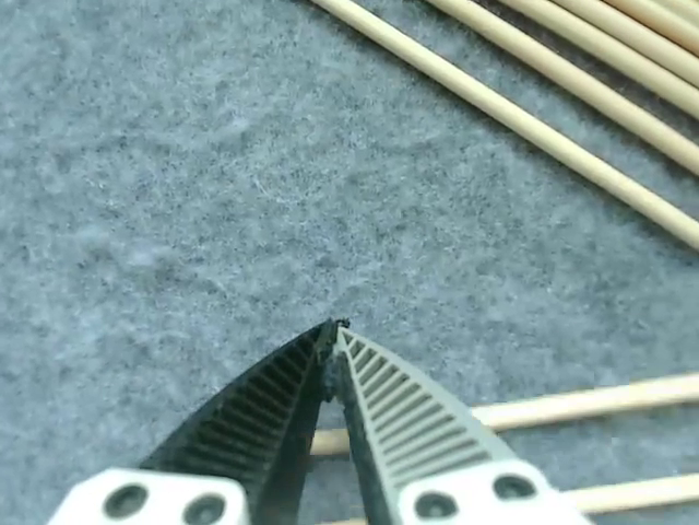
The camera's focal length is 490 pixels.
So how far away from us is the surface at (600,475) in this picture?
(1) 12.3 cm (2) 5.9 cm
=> 1
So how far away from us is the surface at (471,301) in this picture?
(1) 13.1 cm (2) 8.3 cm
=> 1
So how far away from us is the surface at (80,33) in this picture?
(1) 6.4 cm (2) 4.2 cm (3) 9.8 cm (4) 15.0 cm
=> 4
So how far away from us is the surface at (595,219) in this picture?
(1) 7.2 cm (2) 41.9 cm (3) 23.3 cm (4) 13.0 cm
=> 4
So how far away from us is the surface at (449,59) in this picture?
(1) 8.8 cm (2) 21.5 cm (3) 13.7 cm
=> 3
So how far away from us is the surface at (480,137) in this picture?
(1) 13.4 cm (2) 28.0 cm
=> 1
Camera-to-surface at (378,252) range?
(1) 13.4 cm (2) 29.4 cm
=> 1
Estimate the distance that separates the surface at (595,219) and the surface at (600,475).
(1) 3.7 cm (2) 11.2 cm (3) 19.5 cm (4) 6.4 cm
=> 4
